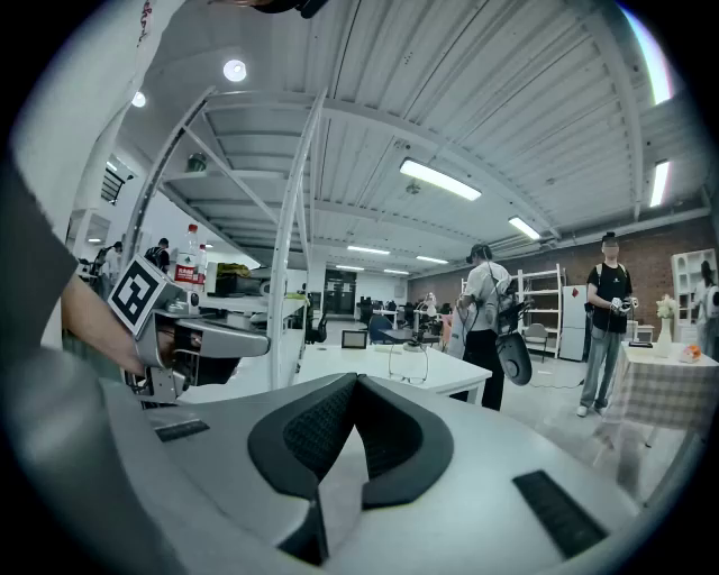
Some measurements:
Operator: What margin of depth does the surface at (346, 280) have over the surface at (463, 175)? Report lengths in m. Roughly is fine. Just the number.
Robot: 2.6
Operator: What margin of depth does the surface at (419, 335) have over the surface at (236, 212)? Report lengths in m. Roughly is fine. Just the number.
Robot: 0.3
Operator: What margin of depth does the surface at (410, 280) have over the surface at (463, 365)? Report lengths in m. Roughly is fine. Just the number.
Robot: 4.4
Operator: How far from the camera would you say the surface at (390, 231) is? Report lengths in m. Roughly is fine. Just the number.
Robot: 4.1
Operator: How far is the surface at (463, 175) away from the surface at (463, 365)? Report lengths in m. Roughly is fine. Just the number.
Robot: 2.6
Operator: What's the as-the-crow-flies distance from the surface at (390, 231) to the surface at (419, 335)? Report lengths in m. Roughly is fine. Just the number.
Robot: 3.5
